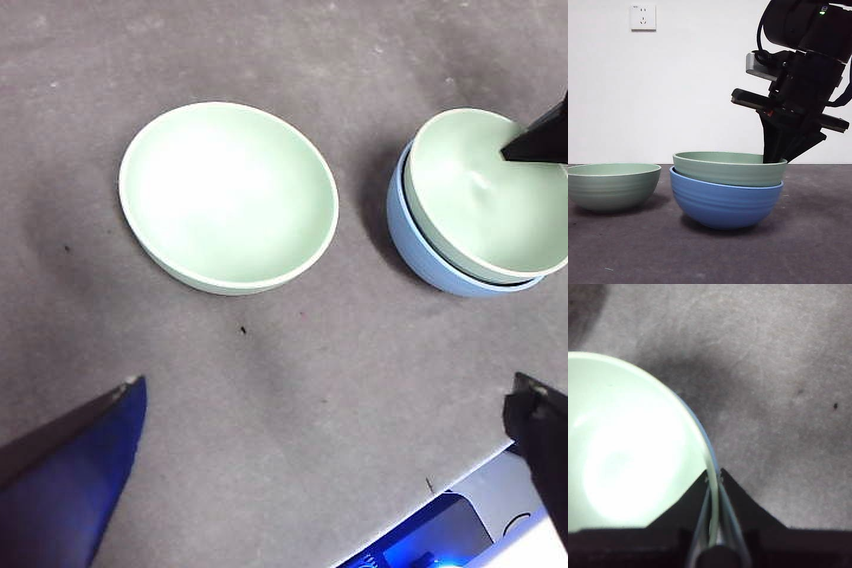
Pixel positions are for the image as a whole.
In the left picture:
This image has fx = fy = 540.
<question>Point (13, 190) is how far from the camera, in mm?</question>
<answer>Along the camera's viewing axis, point (13, 190) is 374 mm out.</answer>
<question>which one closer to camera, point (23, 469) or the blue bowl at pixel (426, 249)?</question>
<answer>For point (23, 469) versus the blue bowl at pixel (426, 249), closer to the camera is point (23, 469).</answer>
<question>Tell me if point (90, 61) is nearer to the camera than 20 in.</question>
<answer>yes</answer>
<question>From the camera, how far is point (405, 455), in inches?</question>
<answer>Point (405, 455) sits 13.8 in from the camera.</answer>
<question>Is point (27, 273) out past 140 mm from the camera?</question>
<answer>yes</answer>
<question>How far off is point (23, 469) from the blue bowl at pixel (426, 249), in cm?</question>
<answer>Point (23, 469) lies at a distance from the blue bowl at pixel (426, 249) of about 30.5 cm.</answer>
